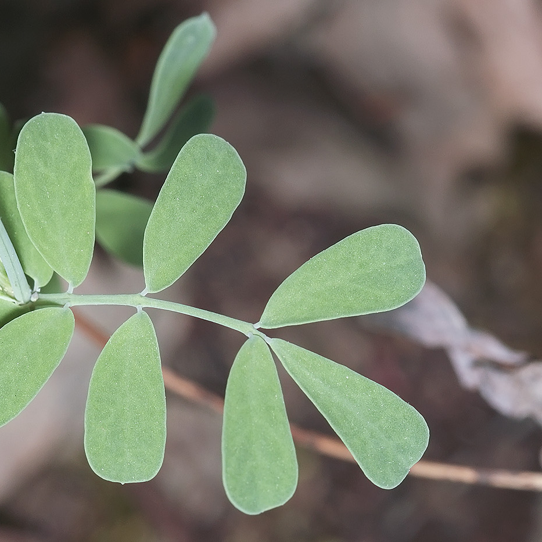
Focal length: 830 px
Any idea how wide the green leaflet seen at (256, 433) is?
0.6 centimetres
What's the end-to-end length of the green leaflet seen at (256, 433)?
1.5 centimetres
